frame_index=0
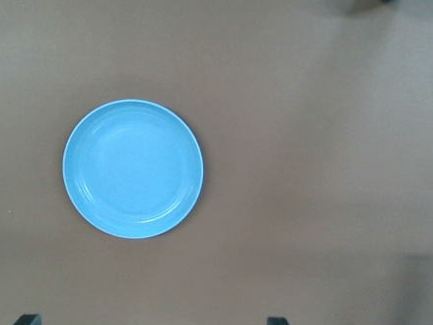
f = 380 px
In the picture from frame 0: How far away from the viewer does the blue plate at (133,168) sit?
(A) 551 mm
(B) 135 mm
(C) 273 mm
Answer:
(A) 551 mm
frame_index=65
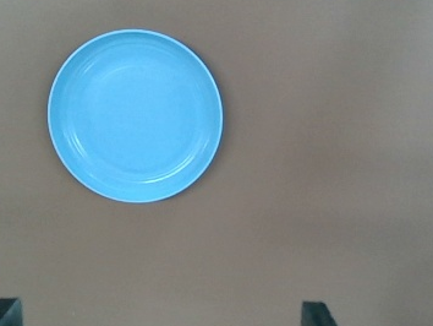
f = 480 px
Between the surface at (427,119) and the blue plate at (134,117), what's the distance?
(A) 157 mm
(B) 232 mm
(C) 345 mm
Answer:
(C) 345 mm
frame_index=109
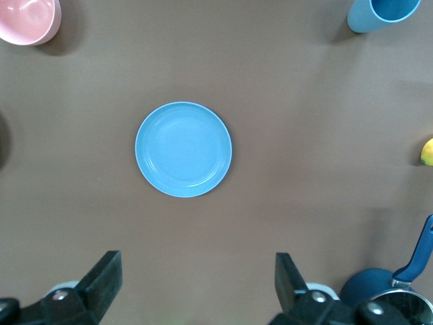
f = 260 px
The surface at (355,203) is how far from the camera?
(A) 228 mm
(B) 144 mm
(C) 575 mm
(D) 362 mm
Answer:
(C) 575 mm
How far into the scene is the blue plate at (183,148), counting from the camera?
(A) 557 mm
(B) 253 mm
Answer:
(A) 557 mm
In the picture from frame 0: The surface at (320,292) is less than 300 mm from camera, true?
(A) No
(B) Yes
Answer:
(A) No
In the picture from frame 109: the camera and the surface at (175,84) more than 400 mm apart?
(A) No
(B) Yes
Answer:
(B) Yes
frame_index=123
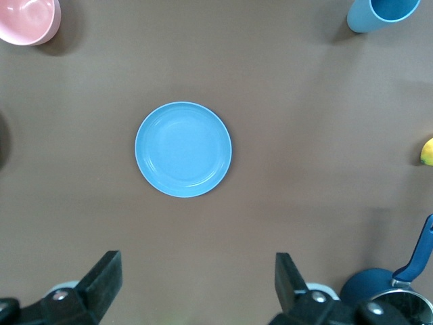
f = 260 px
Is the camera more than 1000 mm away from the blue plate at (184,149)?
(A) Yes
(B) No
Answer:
(B) No
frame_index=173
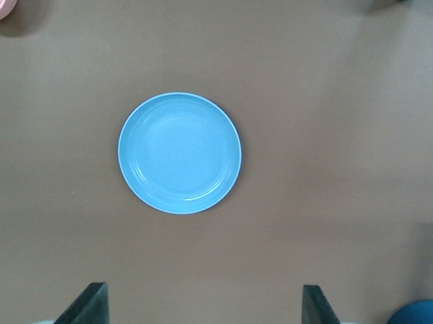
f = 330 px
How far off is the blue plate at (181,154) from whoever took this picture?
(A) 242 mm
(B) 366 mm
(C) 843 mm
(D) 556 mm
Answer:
(D) 556 mm
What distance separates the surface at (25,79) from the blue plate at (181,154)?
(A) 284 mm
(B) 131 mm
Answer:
(A) 284 mm
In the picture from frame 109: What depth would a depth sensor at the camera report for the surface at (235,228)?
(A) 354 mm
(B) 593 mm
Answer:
(B) 593 mm
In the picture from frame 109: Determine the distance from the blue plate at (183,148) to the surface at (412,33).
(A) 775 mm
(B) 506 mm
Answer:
(B) 506 mm
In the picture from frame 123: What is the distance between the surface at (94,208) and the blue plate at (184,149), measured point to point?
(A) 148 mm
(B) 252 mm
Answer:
(B) 252 mm
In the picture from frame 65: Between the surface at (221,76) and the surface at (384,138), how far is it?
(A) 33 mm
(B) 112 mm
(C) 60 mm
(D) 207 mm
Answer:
(D) 207 mm
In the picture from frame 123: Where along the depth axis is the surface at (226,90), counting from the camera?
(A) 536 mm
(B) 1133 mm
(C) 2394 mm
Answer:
(A) 536 mm
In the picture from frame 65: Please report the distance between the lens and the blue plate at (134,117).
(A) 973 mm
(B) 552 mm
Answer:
(B) 552 mm
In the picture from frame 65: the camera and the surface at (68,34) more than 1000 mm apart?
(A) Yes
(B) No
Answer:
(B) No
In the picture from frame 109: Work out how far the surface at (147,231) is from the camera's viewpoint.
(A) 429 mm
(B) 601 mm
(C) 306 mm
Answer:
(B) 601 mm
